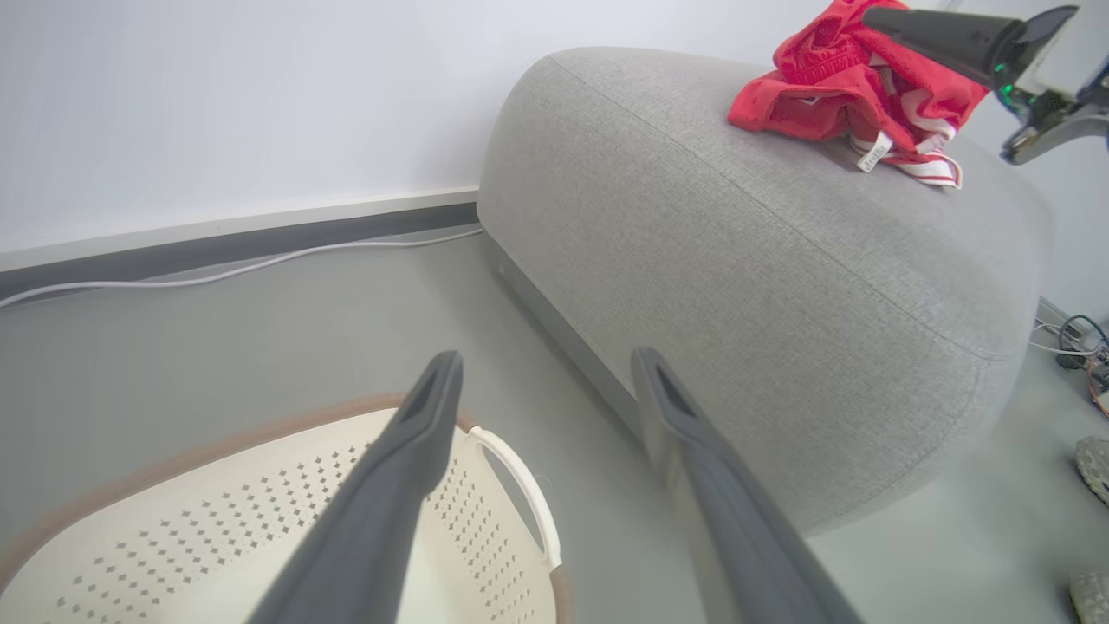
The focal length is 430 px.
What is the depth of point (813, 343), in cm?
30.8
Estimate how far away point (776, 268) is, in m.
0.322
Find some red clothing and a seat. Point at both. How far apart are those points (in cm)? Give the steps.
Red clothing: pixel (833, 86), depth ≈ 34.2 cm
Seat: pixel (737, 242), depth ≈ 33.8 cm
Offset in the image plane ≈ 15.7 cm
Depth offset = 34.2 - 33.8 = 0.4 cm
Distance = sqrt(offset in the image plane^2 + depth offset^2) = sqrt(15.7^2 + 0.4^2) = 15.7 cm
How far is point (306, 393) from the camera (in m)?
0.474
